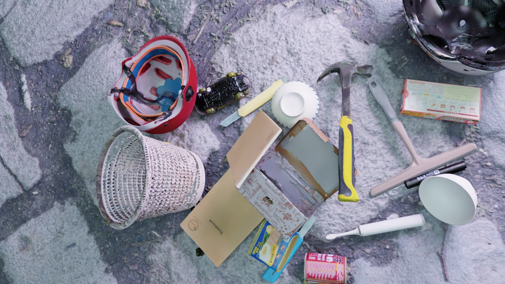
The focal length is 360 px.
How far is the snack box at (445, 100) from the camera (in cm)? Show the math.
Edges: (402, 96), (480, 106)
Real span ~ 17.2 cm
Apparent span = sqrt((480 - 402)**2 + (106 - 96)**2) = 79 px
Distance from the camera = focal length * real span / apparent span = 360 * 17.2 / 79 = 78.4 cm
